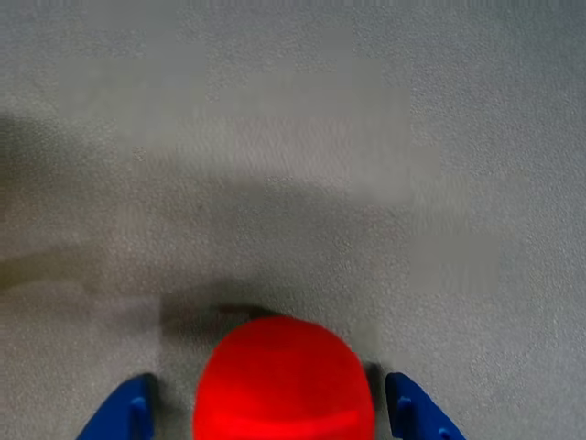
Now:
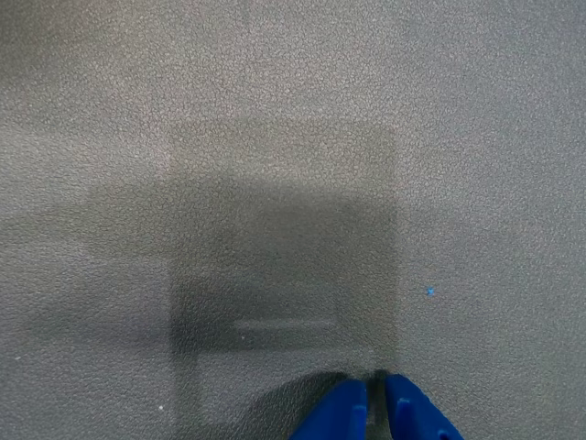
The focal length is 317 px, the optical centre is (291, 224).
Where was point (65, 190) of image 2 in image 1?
out of view
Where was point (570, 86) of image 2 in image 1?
out of view
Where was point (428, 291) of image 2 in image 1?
out of view
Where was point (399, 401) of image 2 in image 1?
on the gripper
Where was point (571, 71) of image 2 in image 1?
out of view
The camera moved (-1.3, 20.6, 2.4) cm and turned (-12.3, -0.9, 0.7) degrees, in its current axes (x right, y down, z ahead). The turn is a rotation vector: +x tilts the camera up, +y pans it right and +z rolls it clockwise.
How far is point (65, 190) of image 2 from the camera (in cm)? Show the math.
Same point in image 1: out of view, so can't triangulate
Depth by eye ≈ 7.5 cm
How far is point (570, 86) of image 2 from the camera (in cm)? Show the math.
Same point in image 1: out of view, so can't triangulate
Depth by eye ≈ 8.4 cm
